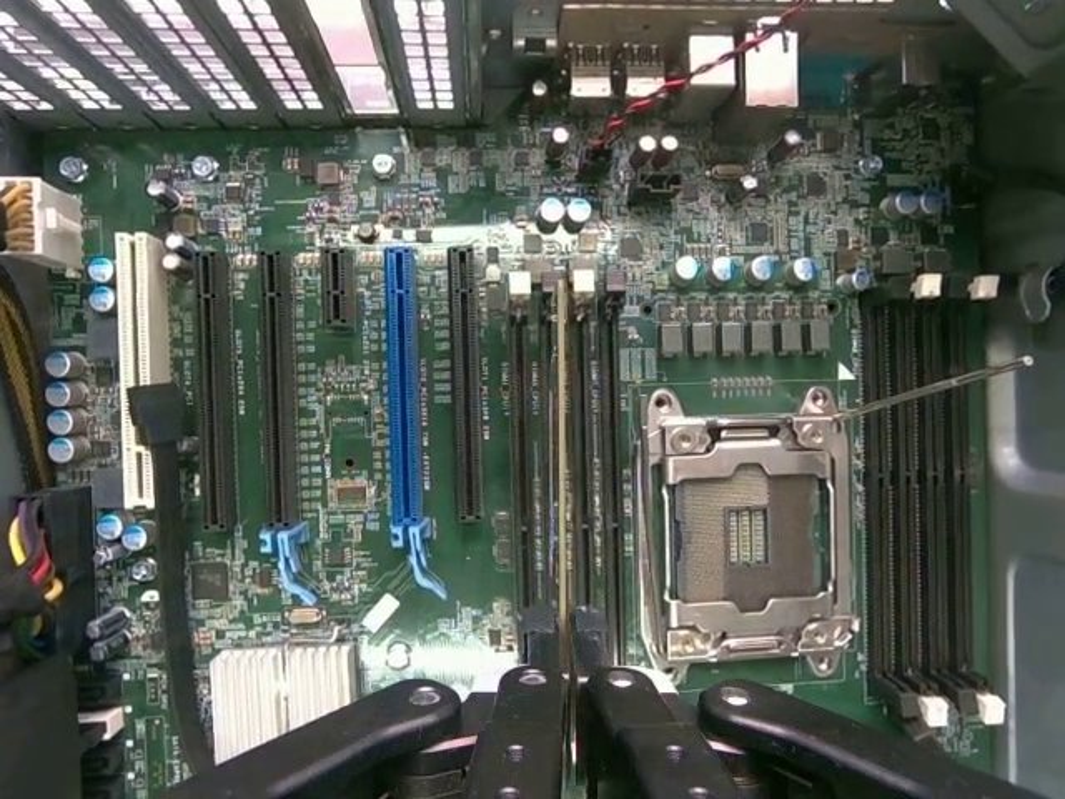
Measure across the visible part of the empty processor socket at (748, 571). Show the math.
True size ≈ 8.4 cm
Endpoints: (745, 416), (751, 658)
Size in pixels = √((751 - 745)² + (658 - 416)²) = 242 px
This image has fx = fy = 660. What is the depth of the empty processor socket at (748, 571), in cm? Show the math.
Distance from the camera = focal length × true size / size in pixels = 660 × 8.4 / 242 = 22.9 cm
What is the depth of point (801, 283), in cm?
22.8
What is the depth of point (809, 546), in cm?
23.0
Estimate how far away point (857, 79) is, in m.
0.229
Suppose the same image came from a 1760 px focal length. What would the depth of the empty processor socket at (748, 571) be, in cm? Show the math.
Distance from the camera = focal length × true size / size in pixels = 1760 × 8.4 / 242 = 61.1 cm
